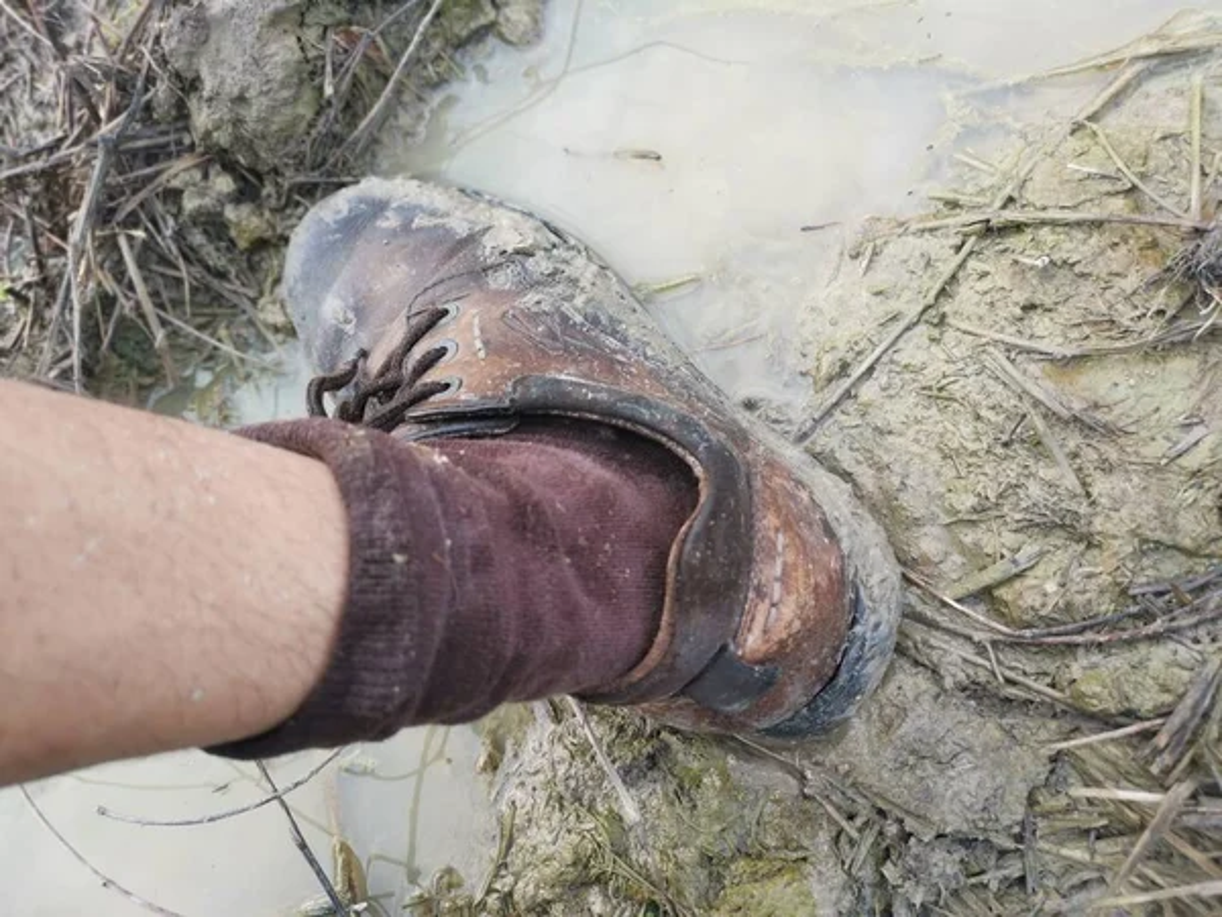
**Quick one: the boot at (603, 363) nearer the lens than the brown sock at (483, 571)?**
no

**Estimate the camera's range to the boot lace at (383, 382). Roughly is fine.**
It's about 653 mm away.

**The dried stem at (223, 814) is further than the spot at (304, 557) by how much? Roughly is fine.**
226 mm more distance.

